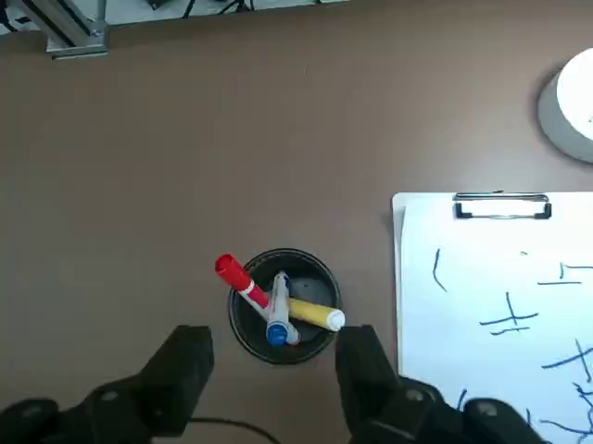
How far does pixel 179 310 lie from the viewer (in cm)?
38.6

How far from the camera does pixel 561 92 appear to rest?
14.33 inches

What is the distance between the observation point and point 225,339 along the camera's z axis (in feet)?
1.23

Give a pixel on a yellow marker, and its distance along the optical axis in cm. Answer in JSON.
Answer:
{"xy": [315, 315], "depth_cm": 27.6}

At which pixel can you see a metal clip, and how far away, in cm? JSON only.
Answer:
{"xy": [501, 206], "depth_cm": 37.3}

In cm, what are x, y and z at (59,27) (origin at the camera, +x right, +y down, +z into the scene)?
(-29.9, -24.9, 44.4)

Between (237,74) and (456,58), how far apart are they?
0.871 ft

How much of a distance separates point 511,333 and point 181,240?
1.170 ft

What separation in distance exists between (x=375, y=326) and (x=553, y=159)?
264 mm

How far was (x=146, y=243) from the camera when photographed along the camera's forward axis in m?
0.41

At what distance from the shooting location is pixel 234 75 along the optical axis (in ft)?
1.47

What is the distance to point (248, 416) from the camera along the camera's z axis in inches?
13.97

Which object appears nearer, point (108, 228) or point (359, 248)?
point (359, 248)

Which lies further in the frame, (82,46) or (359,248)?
(82,46)

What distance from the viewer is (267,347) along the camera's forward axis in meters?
0.29

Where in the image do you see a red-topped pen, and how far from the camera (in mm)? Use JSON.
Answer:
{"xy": [237, 280], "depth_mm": 264}

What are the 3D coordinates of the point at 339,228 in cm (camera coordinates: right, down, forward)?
(4.4, 0.3, 39.0)

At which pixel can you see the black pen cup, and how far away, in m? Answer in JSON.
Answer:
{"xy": [283, 303], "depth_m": 0.286}

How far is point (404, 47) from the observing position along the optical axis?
433 mm

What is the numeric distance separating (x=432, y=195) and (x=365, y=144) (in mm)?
94

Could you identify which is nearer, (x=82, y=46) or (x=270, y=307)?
(x=270, y=307)
